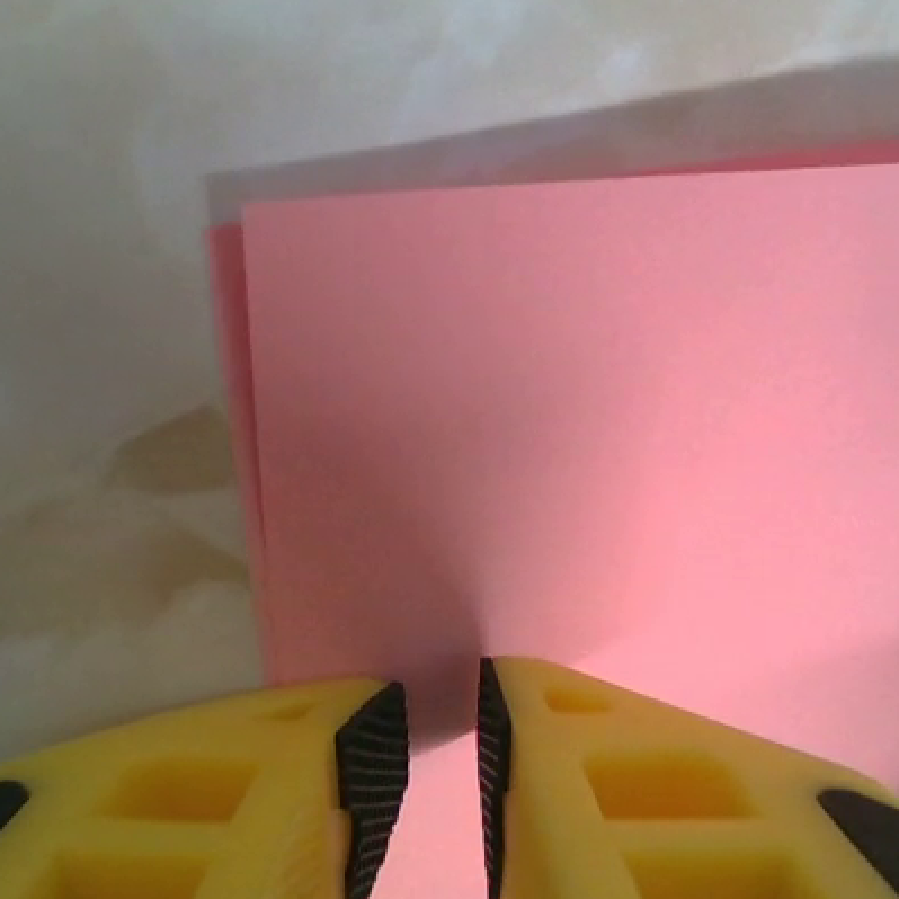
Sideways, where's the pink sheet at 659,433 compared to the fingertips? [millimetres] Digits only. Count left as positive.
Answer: -23
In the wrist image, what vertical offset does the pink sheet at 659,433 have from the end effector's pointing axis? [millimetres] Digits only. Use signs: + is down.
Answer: -28
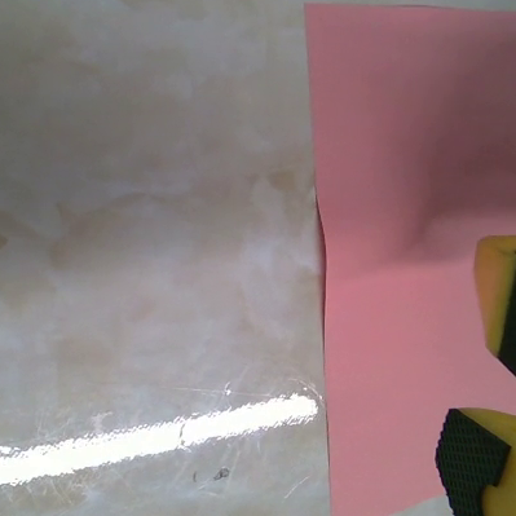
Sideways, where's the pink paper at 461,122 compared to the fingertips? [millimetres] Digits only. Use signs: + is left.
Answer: -106
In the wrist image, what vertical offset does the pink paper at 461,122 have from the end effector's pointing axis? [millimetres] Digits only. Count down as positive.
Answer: -28
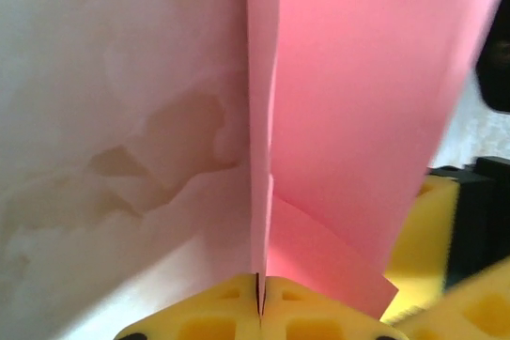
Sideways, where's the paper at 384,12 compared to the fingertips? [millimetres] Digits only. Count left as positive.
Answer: -35
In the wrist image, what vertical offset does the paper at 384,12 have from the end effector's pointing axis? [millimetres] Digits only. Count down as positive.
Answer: -64
